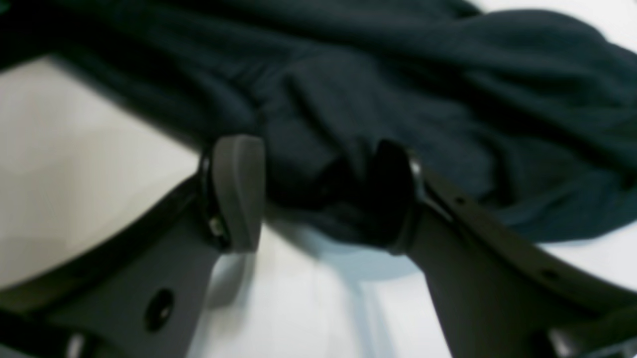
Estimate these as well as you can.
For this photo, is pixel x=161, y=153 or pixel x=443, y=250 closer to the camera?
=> Pixel x=443, y=250
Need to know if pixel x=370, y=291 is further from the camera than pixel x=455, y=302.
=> Yes
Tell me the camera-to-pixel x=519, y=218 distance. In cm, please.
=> 13.3 cm
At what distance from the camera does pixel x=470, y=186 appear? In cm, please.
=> 14.0 cm
